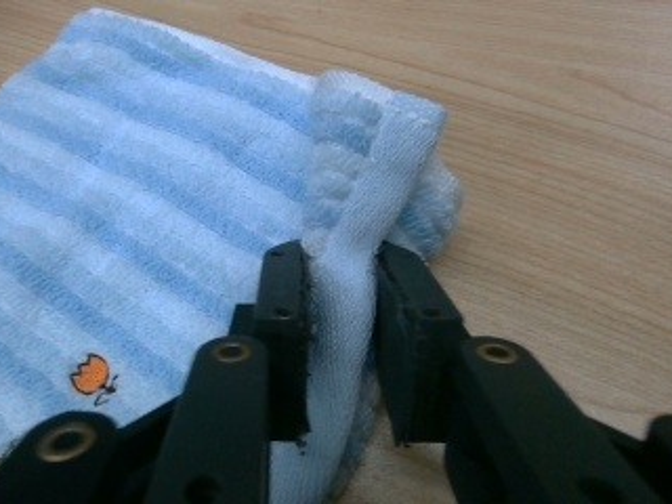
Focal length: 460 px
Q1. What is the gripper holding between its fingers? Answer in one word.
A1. Towel

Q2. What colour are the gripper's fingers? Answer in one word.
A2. Black

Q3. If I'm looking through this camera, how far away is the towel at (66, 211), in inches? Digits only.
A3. 4.4

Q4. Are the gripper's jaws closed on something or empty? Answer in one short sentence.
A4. The jaws are closed on a pinched edge of cloth.

